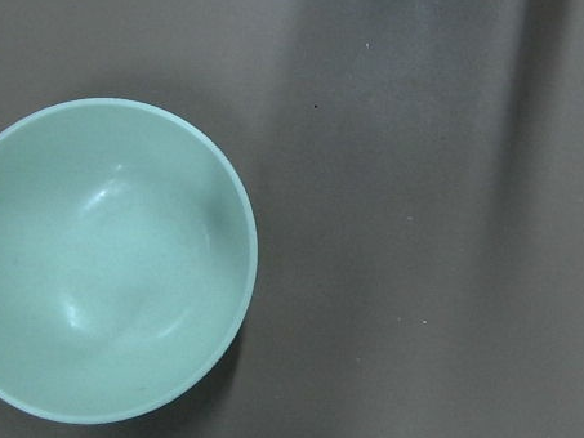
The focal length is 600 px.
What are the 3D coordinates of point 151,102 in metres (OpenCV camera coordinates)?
(-0.074, -0.062, 0.321)

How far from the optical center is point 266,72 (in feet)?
1.045

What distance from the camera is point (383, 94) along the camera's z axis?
0.313 meters

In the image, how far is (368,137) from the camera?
31.2 centimetres

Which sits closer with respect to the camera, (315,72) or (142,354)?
(142,354)

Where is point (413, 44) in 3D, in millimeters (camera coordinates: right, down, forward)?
(66, -95, 315)

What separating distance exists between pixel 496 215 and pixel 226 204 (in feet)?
0.458

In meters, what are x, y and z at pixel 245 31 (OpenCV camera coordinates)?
(-0.025, -0.102, 0.321)

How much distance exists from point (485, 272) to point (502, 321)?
2.6 centimetres

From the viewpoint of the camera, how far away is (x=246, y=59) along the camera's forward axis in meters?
0.320

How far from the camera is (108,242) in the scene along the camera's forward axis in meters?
0.308

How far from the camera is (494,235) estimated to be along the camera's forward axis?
0.303 m

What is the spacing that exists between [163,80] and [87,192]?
71 mm

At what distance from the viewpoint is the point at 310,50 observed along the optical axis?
1.044ft

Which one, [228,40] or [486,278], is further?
[228,40]

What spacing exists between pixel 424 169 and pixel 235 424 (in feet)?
0.526

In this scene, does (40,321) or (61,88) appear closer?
(40,321)

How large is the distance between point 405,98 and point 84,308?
0.195 meters

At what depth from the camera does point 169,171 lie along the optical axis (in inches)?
11.67

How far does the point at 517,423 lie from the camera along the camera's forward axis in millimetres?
294

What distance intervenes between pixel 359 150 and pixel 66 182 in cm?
14.6
